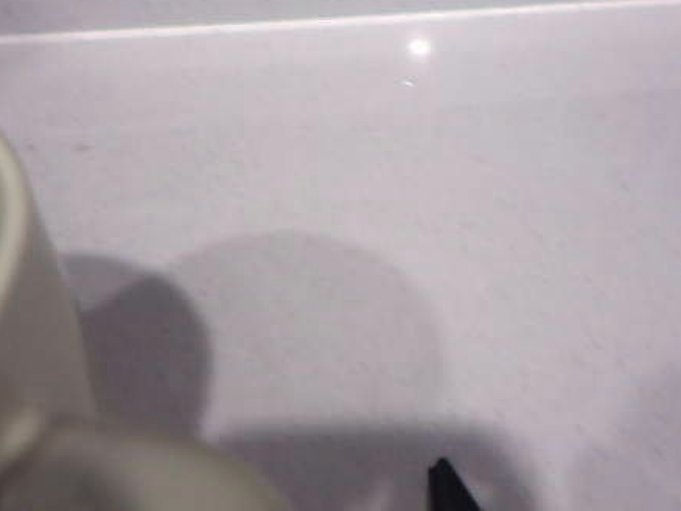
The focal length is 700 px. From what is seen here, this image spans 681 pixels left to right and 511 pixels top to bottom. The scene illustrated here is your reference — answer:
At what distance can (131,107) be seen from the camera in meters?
0.276

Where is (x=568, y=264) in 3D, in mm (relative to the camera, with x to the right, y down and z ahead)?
(70, 3, 214)

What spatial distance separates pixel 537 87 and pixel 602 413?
156 millimetres

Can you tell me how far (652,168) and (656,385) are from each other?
0.097m

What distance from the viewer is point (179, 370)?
18.9cm

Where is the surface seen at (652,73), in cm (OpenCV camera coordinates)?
(13.4, -7.8, 29.5)

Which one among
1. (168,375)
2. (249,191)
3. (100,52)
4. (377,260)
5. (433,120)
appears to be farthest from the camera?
(100,52)

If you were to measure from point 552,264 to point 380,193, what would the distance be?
0.204 ft

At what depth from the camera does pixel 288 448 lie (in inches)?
6.80

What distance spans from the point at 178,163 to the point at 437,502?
148 millimetres

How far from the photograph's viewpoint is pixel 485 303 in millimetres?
204

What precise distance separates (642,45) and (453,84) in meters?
0.097

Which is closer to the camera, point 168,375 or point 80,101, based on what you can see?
point 168,375

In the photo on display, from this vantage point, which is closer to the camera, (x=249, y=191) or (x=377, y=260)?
(x=377, y=260)

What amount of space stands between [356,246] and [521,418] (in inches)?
2.91

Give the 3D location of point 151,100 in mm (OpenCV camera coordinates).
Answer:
(-74, -61, 280)

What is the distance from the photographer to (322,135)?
263 mm

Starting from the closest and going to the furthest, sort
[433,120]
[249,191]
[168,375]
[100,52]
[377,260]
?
[168,375], [377,260], [249,191], [433,120], [100,52]

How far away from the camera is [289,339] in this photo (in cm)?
19.6

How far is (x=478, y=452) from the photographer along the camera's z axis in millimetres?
171

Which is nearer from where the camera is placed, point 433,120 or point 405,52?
point 433,120

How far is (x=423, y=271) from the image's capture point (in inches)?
8.40

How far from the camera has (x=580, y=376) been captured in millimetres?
185
